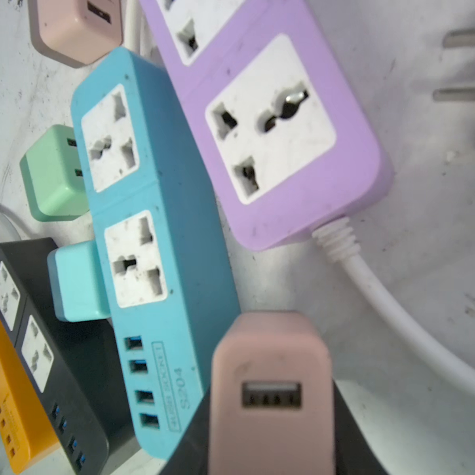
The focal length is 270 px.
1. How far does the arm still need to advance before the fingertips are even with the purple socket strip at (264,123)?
The purple socket strip at (264,123): 2.4 centimeters.
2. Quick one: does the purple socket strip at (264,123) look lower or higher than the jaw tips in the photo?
In the photo, the purple socket strip at (264,123) appears higher than the jaw tips.
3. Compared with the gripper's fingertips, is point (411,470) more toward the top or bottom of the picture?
Point (411,470) is closer to the bottom edge than the gripper's fingertips.
